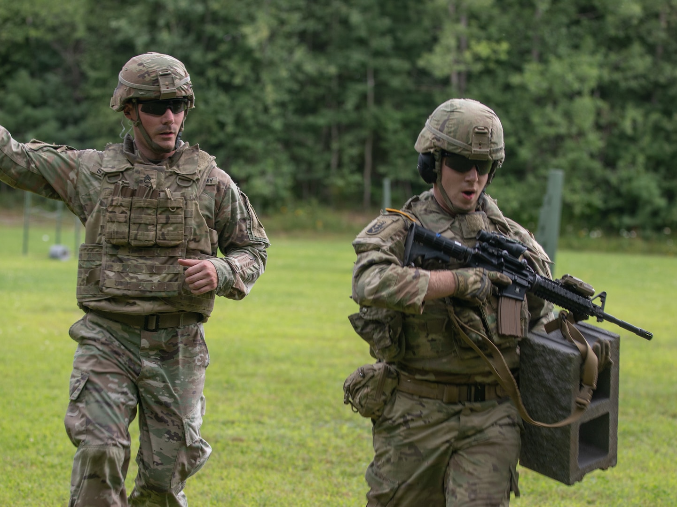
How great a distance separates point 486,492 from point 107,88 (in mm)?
37541

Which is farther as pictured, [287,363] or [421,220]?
[287,363]

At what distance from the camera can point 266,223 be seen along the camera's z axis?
34.5 metres

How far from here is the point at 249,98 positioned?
36.4 m

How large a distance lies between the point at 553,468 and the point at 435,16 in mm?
34872

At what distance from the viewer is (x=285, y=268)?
2109cm

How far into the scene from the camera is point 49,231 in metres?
30.4

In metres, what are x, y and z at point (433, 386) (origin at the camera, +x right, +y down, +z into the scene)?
(0.45, 0.63, 3.98)

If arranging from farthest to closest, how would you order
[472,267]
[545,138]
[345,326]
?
[545,138], [345,326], [472,267]

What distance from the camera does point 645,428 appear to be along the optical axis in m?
7.99

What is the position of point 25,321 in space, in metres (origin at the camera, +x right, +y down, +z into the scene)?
(-4.60, 1.01, 12.23)

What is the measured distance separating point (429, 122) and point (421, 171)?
0.24 meters

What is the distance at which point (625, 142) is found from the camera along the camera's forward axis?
36272 millimetres

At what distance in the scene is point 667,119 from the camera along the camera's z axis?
35652 millimetres

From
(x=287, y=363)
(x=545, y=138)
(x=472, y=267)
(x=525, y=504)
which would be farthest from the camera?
(x=545, y=138)

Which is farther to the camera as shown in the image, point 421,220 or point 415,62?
point 415,62

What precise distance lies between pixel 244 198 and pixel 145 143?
24.8 inches

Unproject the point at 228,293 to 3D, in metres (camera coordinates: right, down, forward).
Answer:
(-0.56, 0.20, 4.28)

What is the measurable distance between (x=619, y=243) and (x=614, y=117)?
20.7 ft

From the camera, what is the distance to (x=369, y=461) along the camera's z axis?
664cm

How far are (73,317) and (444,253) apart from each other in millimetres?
10175

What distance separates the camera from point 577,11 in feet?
123

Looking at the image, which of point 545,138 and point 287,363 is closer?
point 287,363
